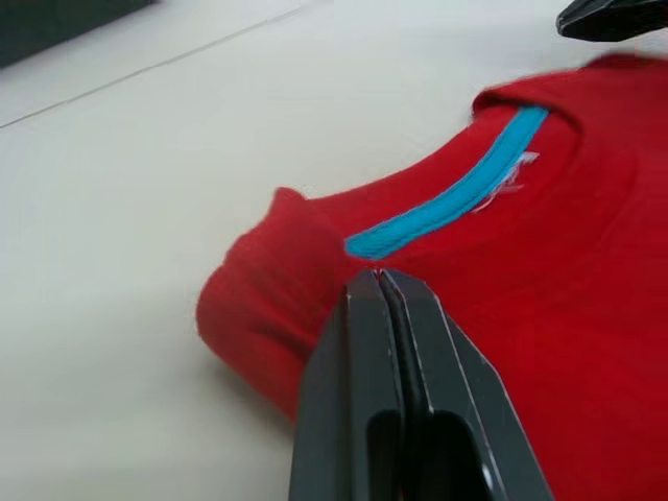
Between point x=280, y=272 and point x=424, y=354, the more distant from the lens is point x=280, y=272.
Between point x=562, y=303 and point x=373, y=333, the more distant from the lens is point x=562, y=303.
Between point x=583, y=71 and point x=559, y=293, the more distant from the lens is point x=583, y=71.
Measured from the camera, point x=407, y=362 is 0.06 meters away.
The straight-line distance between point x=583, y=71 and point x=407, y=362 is 0.19 meters.
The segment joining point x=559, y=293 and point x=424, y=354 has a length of 0.06 meters.
